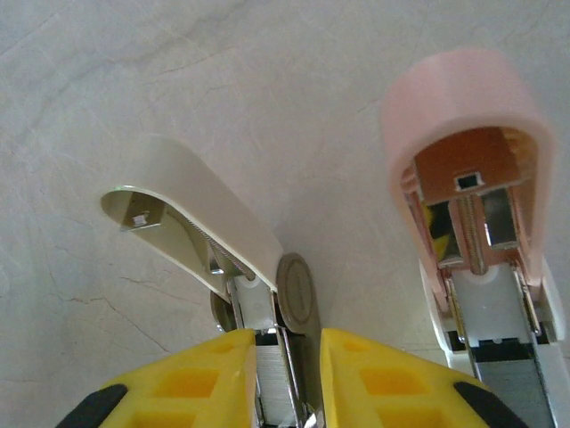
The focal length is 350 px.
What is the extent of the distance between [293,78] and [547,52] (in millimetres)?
78

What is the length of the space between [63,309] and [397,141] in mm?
199

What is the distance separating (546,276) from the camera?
0.077 meters

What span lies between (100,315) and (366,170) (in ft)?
0.479

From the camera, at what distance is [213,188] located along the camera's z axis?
8.2 centimetres

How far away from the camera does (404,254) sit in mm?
113

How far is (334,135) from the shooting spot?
0.124m

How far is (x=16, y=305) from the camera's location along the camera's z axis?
0.670ft

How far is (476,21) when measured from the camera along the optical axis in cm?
10.6

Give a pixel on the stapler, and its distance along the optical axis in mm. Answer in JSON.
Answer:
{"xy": [209, 209], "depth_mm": 80}

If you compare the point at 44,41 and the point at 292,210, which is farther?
the point at 44,41

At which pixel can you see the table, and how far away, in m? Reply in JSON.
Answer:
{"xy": [134, 80], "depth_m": 0.168}

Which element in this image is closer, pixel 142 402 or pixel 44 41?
pixel 142 402

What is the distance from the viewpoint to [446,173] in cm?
5.1

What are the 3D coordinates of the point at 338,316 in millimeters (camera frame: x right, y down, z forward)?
(20, 35, 122)

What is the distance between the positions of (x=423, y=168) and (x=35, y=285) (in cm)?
22.2

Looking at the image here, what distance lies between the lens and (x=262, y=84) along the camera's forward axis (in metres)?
0.137

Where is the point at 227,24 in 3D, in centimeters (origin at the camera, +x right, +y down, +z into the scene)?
(-2.2, -8.0, 14.6)

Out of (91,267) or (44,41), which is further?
(44,41)
